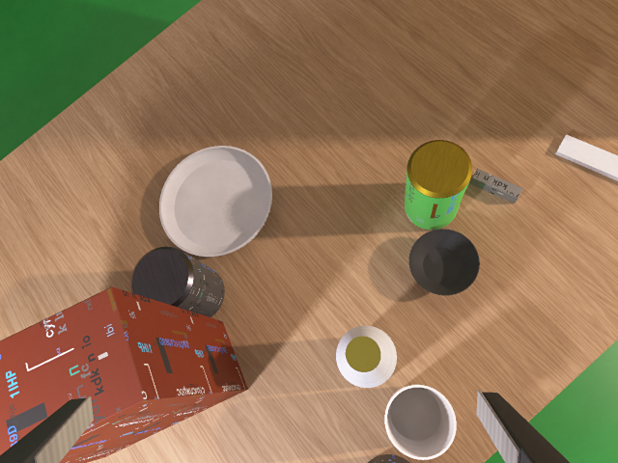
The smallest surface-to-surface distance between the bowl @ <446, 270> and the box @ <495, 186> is 7.3 cm.
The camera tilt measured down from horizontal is 71°.
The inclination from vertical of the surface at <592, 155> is 90°.
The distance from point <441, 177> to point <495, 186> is 13.0 cm.
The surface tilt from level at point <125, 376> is 0°.
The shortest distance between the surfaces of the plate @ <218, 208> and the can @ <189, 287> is 1.1 cm.
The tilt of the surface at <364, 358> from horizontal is 0°.
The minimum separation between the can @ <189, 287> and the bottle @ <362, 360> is 17.2 cm.
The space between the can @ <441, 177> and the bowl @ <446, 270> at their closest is 0.6 cm.
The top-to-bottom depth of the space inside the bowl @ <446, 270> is 2.1 cm.
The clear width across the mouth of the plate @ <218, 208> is 15.3 cm.
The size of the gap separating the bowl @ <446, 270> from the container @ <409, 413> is 10.3 cm.
